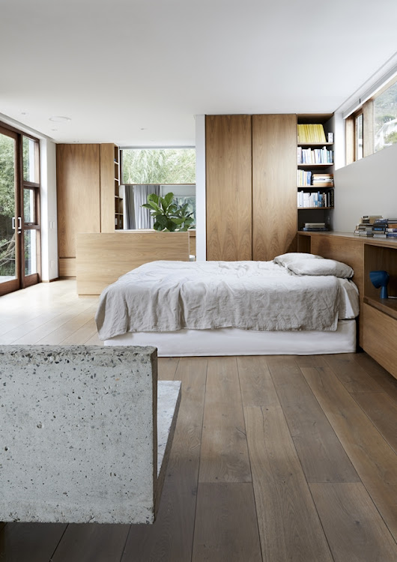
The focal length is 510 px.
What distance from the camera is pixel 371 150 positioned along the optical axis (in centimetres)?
539

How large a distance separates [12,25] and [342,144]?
4160 millimetres

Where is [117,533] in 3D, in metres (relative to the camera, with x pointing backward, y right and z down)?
(-1.51, -0.24, 0.74)

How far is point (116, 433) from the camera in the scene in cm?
107

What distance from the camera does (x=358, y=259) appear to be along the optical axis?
11.9 feet

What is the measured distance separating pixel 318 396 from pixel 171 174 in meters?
7.08

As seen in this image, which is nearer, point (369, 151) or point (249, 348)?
point (249, 348)

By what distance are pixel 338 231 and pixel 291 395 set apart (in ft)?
13.1

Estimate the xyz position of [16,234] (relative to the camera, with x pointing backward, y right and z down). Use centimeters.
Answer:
(-730, -259, -66)

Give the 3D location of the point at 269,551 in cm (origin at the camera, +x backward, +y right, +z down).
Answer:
(-139, 19, 73)

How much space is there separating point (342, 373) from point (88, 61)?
3.36m

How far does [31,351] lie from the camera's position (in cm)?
105

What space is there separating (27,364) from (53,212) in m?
7.94

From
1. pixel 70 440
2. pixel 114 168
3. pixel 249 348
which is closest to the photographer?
pixel 70 440

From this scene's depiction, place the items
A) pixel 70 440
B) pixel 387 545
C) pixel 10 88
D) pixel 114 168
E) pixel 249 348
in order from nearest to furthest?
pixel 70 440, pixel 387 545, pixel 249 348, pixel 10 88, pixel 114 168

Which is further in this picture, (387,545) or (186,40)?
(186,40)

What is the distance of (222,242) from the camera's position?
6.59 meters

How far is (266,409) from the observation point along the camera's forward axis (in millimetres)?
2512

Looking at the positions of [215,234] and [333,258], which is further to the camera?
[215,234]

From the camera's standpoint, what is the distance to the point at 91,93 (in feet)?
18.2

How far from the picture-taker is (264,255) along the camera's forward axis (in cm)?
660

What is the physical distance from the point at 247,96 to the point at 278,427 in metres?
4.34

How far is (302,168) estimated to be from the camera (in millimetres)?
7008
